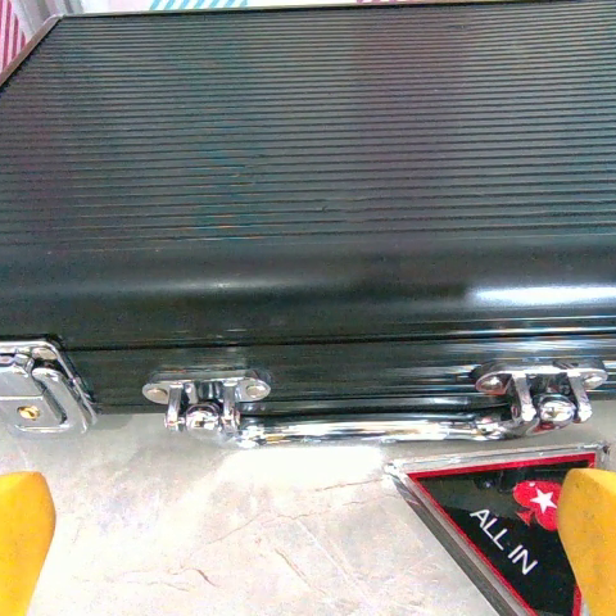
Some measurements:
- Would pulling the latch at [26, 379] to the left bring it closer to the centre of the photo?
(A) yes (B) no
- B
- Measuring x from the photo's centre, increasing to the right, is the latch at [26, 379]'s horizontal error positive or negative?
(A) negative (B) positive
- A
